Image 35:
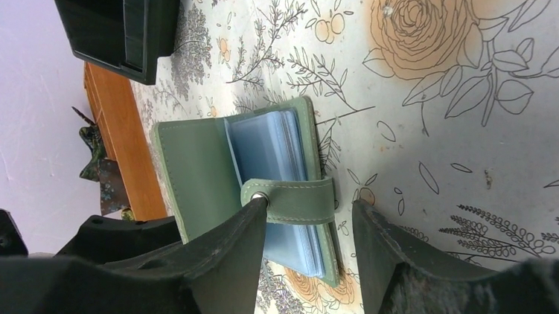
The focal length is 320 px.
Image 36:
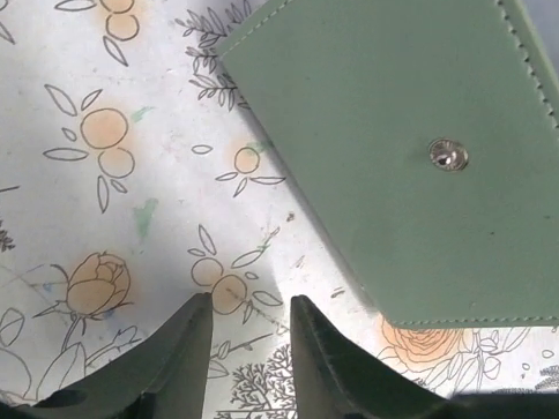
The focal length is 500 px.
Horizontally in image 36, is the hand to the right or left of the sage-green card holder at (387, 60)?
Left
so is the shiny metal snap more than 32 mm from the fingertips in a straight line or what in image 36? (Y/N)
Y
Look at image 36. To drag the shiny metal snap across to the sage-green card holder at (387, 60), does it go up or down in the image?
Up
